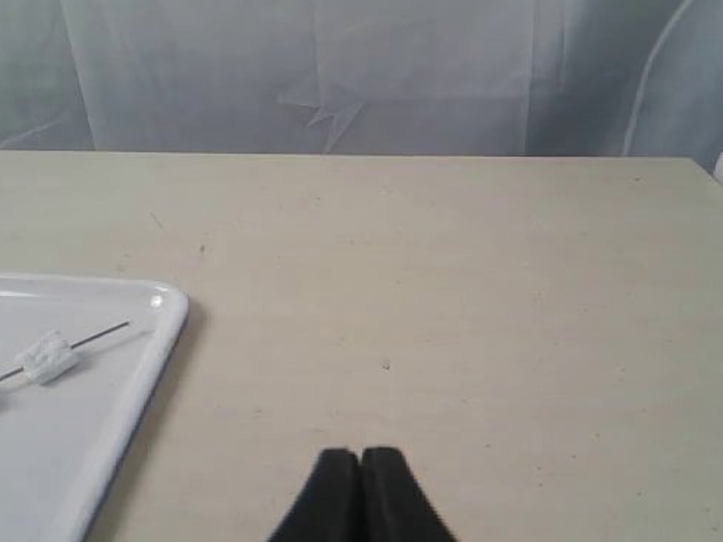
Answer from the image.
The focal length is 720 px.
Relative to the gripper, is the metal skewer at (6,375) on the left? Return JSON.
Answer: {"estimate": true}
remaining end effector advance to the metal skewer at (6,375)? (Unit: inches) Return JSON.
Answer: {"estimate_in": 10.2}
